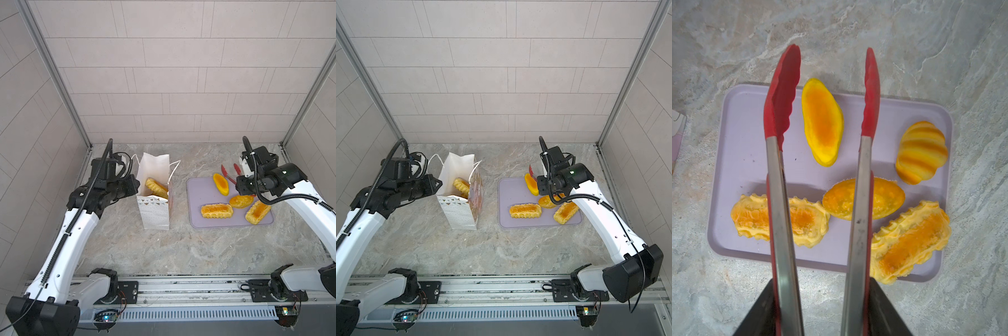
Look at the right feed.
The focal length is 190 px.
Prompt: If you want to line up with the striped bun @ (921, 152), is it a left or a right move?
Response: Right.

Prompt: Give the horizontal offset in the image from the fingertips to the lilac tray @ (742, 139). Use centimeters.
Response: Best guess: 13 cm to the left.

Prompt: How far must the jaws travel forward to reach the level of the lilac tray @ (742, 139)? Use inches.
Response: About 10 in.

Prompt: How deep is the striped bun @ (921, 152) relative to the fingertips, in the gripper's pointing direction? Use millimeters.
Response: About 196 mm, forward only.

